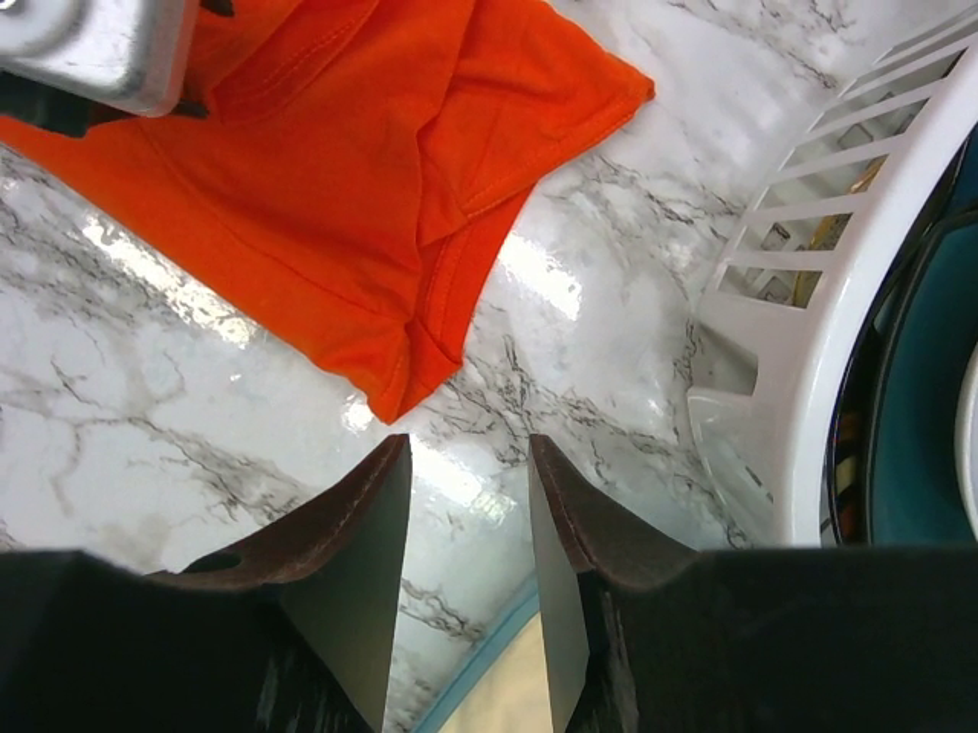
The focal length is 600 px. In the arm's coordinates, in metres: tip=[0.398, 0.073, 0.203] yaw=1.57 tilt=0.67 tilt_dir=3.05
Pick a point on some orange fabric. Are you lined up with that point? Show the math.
Orange fabric: pixel (347, 191)
Where the gripper would land if lowered straight down: (457, 339)
Error right in the image ≈ -0.053 m
Error up in the image ≈ 0.078 m
Image right, in the arm's axes = (cos(yaw), sin(yaw)) = (cos(1.57), sin(1.57)) = (0.001, 1.000)
Image up, in the arm's axes = (-sin(yaw), cos(yaw)) = (-1.000, 0.001)
Move = error right · image right + error up · image up = -0.053 · (0.001, 1.000) + 0.078 · (-1.000, 0.001) = (-0.078, -0.053) m
Target = tip + move = (0.398, 0.073) + (-0.078, -0.053) = (0.320, 0.020) m
Distance to move = √((-0.078)² + (-0.053)²) = 0.094 m
Lined up (within 0.02 m)? 0.094 ≥ 0.02, so no
